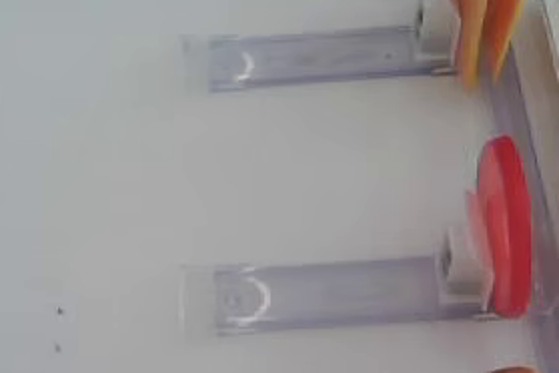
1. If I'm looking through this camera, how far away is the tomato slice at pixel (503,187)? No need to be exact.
Roughly 16 in
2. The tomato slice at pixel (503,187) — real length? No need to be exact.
Roughly 3 in
